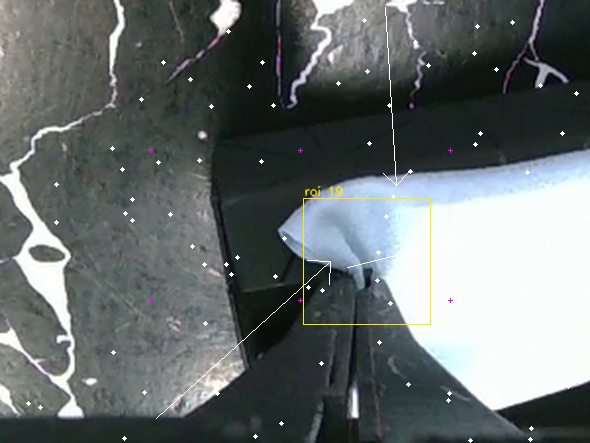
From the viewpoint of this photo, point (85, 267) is seven inches away.
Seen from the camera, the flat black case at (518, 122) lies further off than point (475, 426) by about three inches.
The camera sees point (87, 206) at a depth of seven inches.
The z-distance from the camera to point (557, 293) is six inches.
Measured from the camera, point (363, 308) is five inches away.
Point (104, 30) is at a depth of six inches.
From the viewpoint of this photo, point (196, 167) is seven inches away.
